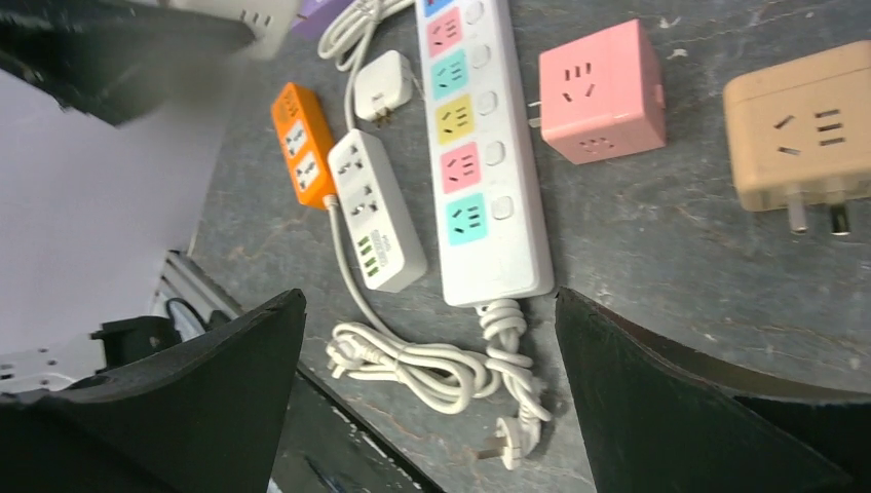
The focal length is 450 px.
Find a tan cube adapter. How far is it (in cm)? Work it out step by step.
Location: (796, 103)
Edge pixels: (797, 60), (797, 232)
Size in the image = 232 - 60 = 172 px
True size ≈ 7.7 cm
Depth = focal length · true size / size in the image = 450 · 7.7 / 172 = 20.1 cm
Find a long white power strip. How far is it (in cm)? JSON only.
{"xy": [494, 251], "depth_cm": 31.1}
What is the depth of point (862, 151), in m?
0.180
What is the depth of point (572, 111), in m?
0.258
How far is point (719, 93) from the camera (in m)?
0.265
